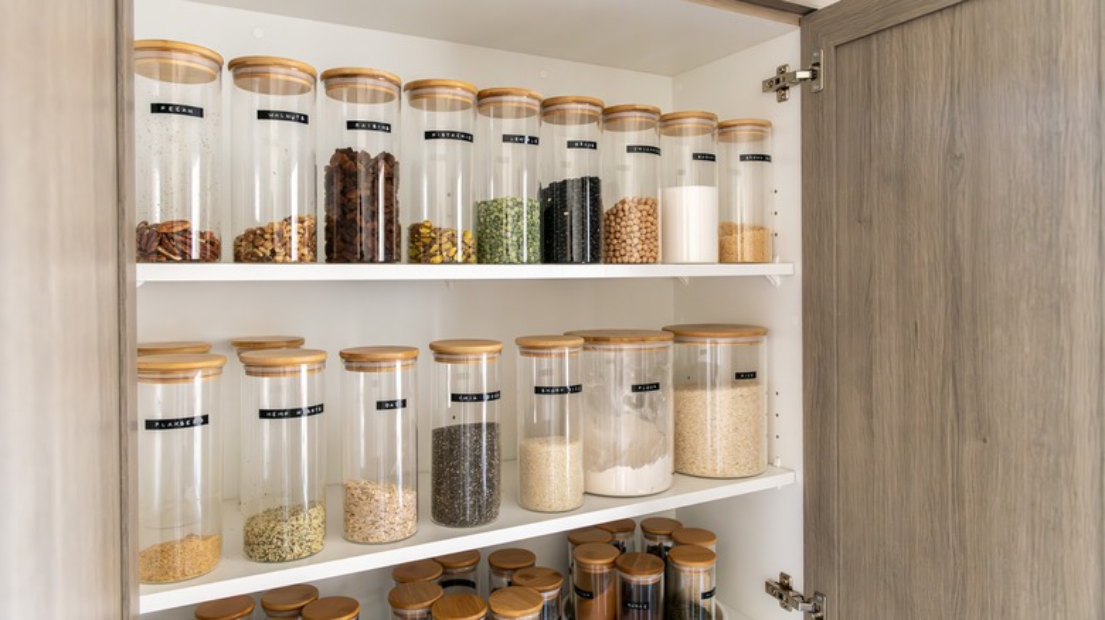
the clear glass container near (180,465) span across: 0.079 m
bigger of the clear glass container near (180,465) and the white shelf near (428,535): The white shelf
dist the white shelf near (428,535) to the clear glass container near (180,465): 0.274 m
